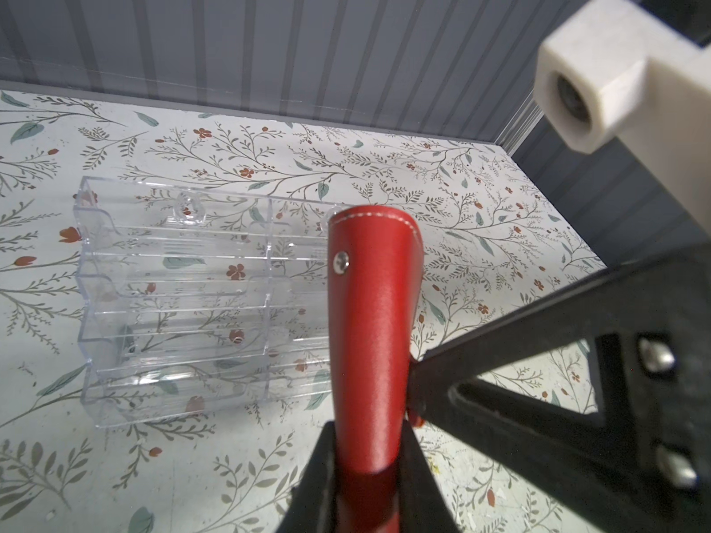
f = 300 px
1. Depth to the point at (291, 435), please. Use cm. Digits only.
21.9
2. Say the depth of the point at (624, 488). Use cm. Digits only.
6.3
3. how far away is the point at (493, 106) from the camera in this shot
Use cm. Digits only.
61.8
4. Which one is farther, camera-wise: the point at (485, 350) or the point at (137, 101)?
point at (137, 101)
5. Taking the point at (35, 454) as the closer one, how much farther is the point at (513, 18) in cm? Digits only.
31.2
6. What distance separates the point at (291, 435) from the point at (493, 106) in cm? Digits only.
67.5
